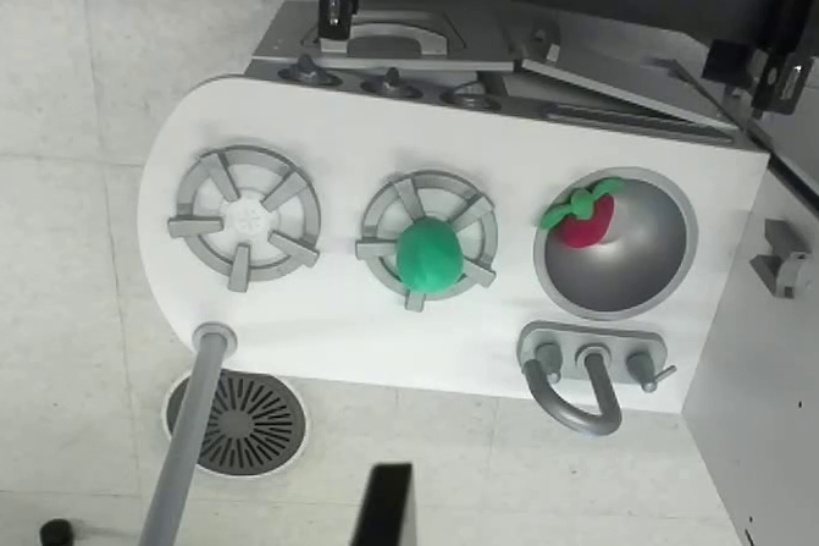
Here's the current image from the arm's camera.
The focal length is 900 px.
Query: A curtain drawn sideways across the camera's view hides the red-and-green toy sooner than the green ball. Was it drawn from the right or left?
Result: Right.
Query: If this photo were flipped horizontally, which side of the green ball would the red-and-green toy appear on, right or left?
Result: Left.
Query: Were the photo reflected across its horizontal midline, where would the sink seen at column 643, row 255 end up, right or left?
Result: Right.
